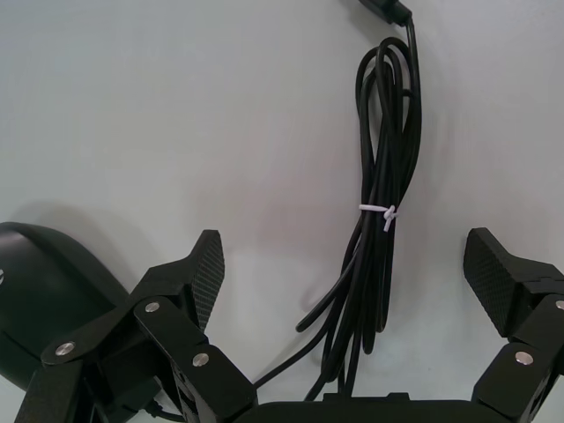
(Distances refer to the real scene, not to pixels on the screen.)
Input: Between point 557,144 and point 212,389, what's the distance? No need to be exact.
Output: 148 mm
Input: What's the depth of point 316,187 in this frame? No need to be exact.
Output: 165 mm
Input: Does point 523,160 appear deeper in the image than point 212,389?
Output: Yes
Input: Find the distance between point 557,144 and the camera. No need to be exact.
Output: 139 mm
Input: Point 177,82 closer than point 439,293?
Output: No
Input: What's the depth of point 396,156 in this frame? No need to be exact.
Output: 146 mm
